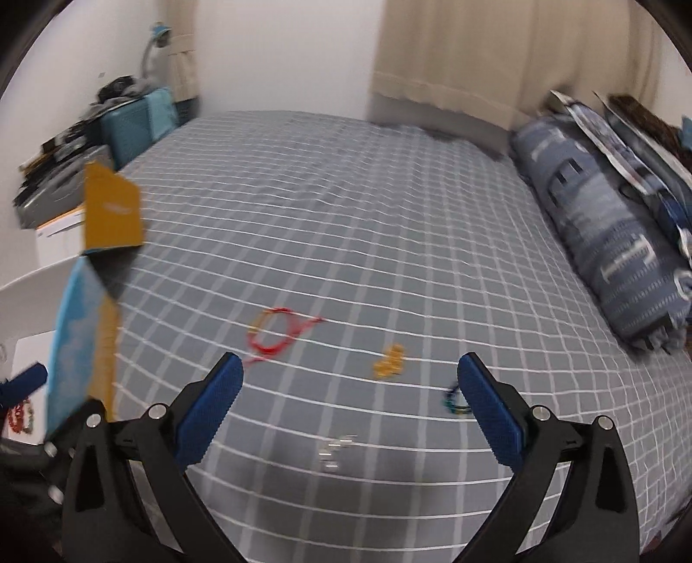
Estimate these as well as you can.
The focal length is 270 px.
the spot at pixel 149,398 camera depth (millimeters) = 215
the spot at pixel 483,157 camera depth (millimeters) = 825
the spot at pixel 337,219 camera depth (millimeters) = 513
the spot at pixel 559,190 camera depth (millimeters) = 550
the spot at pixel 466,262 camera depth (millimeters) = 468
the spot at pixel 176,373 camera depth (millimeters) = 246
camera-to-spot at pixel 208,147 distance (millimeters) = 746
estimated 3D distance, the spot at pixel 337,219 to the spot at pixel 483,157 (millimeters) = 688
